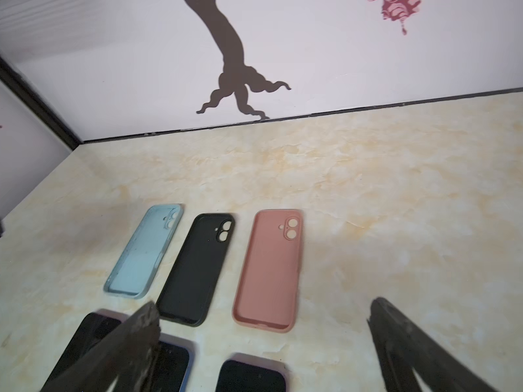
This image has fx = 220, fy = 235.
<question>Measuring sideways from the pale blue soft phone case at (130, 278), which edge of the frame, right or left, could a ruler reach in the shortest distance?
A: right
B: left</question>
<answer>B</answer>
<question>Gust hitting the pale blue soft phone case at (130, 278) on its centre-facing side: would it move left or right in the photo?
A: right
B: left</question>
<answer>B</answer>
